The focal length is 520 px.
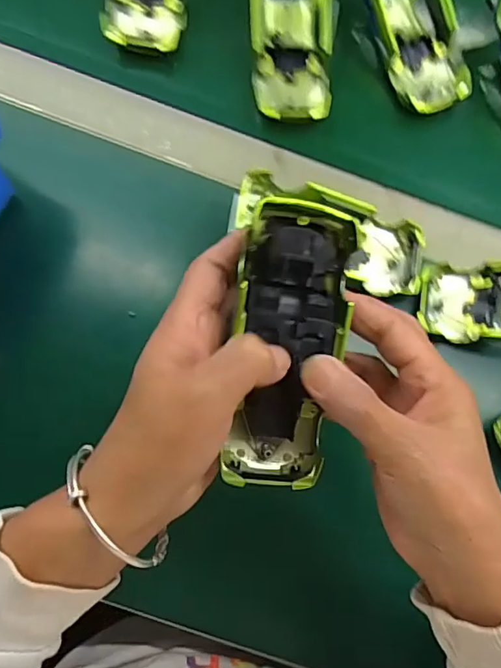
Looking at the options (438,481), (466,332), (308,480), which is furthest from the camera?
(466,332)

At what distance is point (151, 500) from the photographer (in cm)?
21.1

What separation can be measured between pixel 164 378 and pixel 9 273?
0.240 m

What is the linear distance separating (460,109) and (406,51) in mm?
60

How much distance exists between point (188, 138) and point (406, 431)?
285 mm

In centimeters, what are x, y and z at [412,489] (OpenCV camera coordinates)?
(7.1, 6.8, 21.3)

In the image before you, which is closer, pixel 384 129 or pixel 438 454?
pixel 438 454

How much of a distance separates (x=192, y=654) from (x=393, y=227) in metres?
0.329

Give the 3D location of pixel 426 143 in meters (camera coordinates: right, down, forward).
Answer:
(0.141, -0.146, 0.433)

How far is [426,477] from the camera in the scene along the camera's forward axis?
8.25 inches

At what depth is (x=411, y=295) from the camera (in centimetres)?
36.8

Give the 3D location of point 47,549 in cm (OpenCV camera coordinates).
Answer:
(-8.8, 9.5, 22.0)

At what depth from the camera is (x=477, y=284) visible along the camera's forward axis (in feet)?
1.208

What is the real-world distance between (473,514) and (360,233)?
0.231 m

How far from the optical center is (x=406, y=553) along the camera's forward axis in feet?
0.782

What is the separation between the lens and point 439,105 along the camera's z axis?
42.1 centimetres

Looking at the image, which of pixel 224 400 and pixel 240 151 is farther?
pixel 240 151

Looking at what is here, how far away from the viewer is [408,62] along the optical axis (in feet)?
1.425

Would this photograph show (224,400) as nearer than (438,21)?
Yes

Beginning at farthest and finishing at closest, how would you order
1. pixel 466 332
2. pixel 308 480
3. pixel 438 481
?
pixel 466 332, pixel 308 480, pixel 438 481

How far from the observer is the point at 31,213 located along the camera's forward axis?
39.9 centimetres

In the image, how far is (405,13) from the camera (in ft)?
1.424

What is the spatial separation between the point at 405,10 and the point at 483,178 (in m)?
0.138
